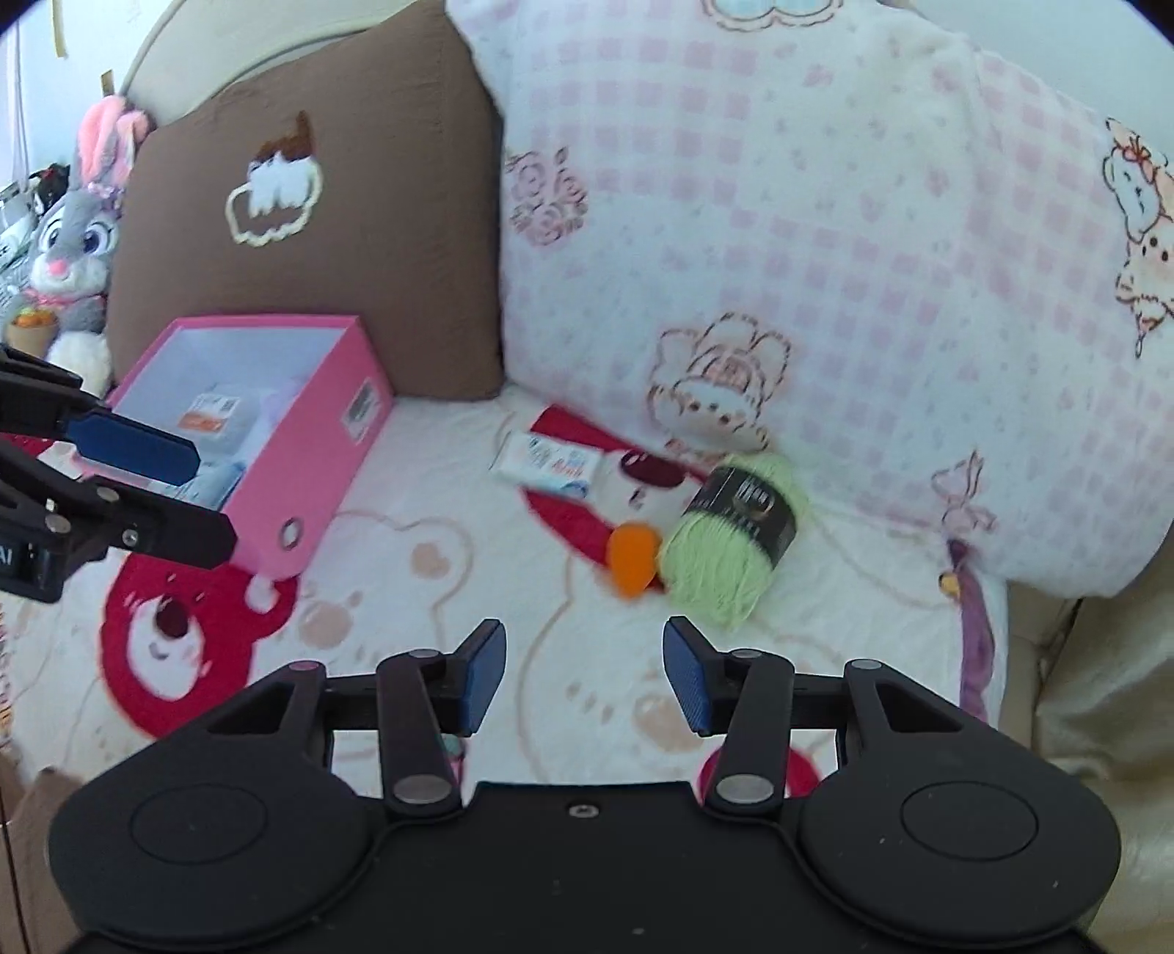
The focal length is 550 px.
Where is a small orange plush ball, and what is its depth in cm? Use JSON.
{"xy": [633, 562], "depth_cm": 37.5}
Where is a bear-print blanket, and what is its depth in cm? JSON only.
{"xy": [441, 588], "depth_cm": 39.6}
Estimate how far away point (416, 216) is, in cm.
36.9
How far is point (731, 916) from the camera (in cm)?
3.8
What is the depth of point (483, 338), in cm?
46.3
